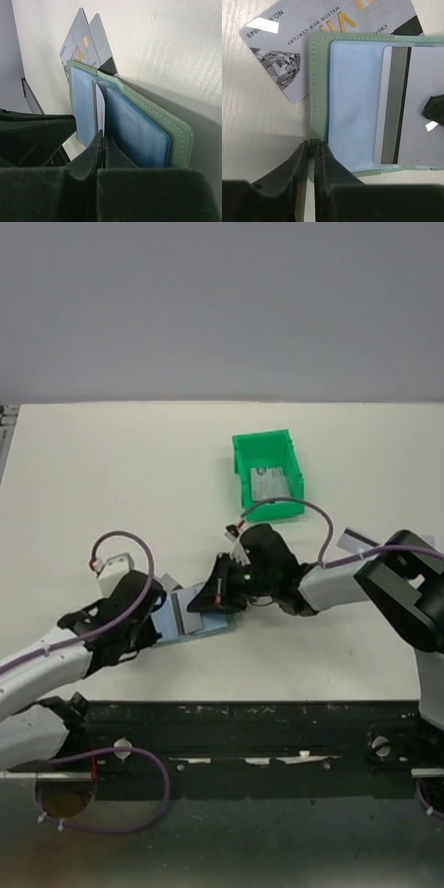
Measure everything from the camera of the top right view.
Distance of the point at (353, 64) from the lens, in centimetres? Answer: approximately 13.8 cm
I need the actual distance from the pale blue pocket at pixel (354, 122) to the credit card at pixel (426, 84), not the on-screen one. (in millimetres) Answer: approximately 54 mm
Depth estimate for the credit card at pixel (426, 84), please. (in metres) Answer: approximately 0.147 m
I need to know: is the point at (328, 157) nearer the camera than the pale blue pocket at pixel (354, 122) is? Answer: yep
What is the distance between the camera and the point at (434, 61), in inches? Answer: approximately 5.7 in
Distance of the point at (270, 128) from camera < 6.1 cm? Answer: nope
